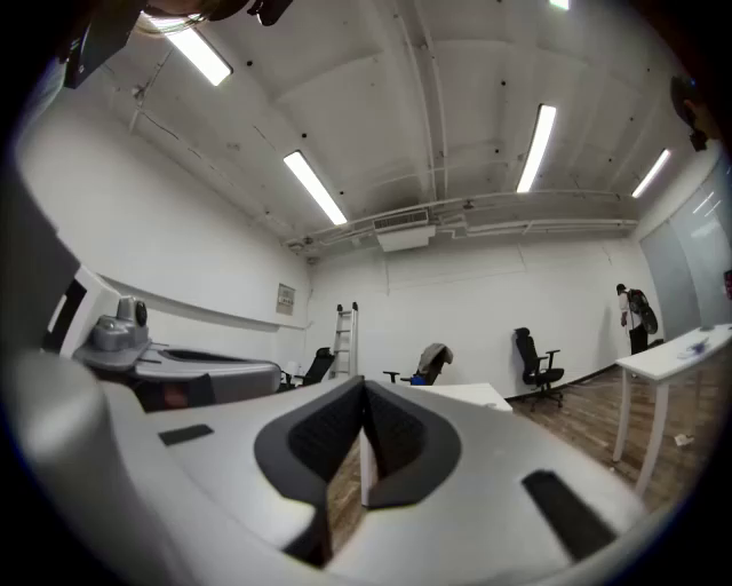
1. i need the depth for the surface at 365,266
The distance between the lens and the surface at 365,266 is 3627 millimeters.
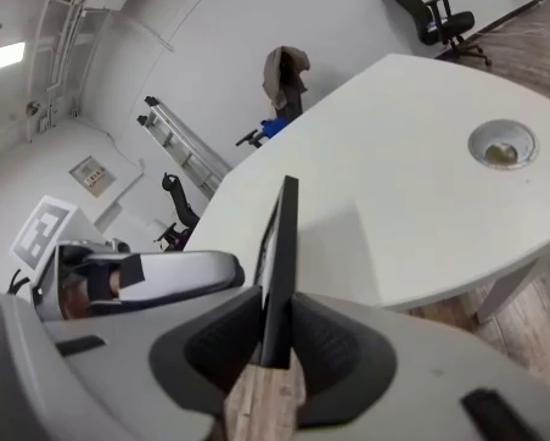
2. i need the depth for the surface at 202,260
The distance between the lens and the surface at 202,260 is 117 millimeters.
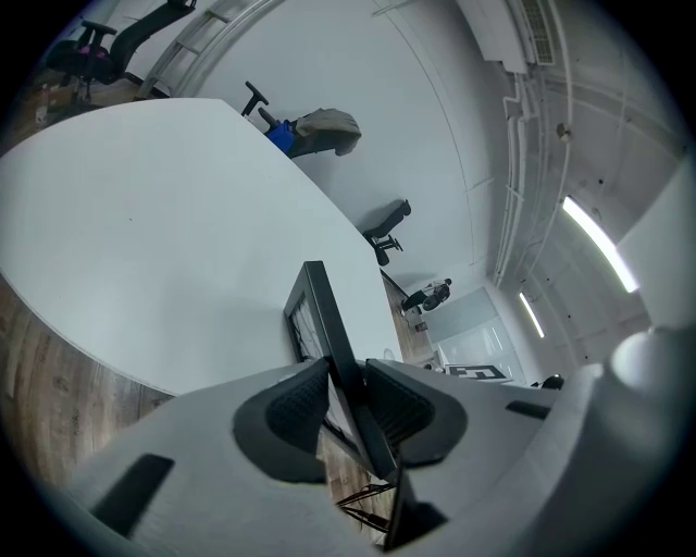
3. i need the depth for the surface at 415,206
The distance between the lens and the surface at 415,206 is 2377 millimeters.
